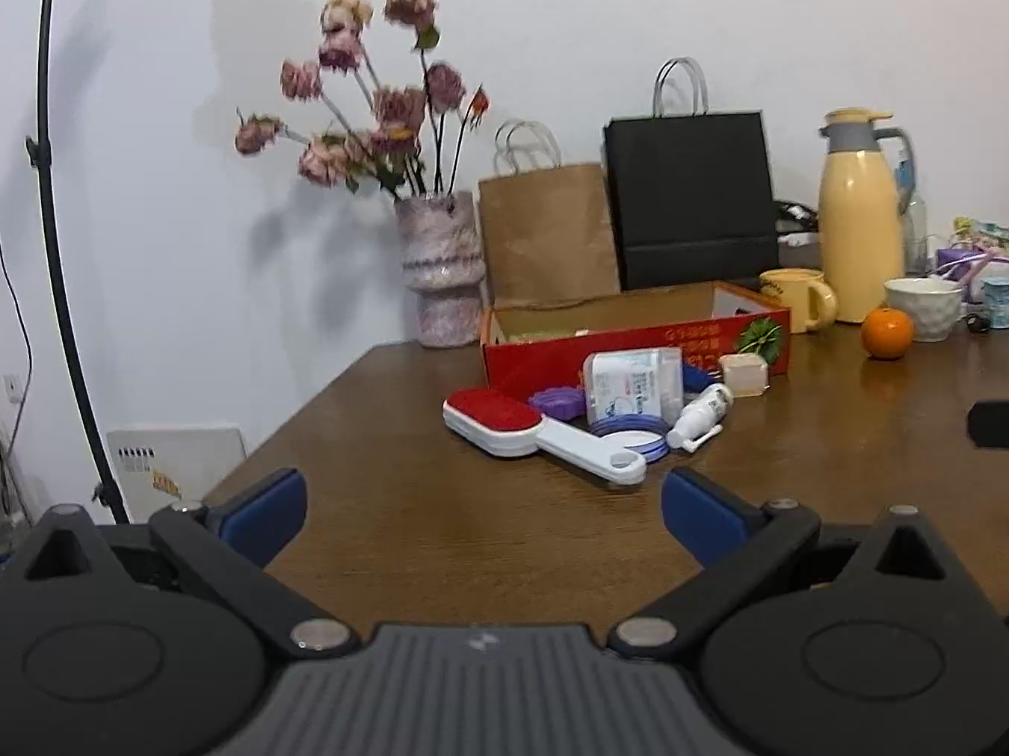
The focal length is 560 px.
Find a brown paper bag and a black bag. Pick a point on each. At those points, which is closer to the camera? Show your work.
Brown paper bag: pixel (545, 219), depth ≈ 86.8 cm
Black bag: pixel (686, 181), depth ≈ 78.6 cm
Comparison: 78.6 < 86.8
Closer: black bag
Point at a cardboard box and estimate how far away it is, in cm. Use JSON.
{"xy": [533, 350], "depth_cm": 53.9}
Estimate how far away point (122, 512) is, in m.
0.767
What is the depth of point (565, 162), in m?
0.906
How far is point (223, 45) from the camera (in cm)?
91.4
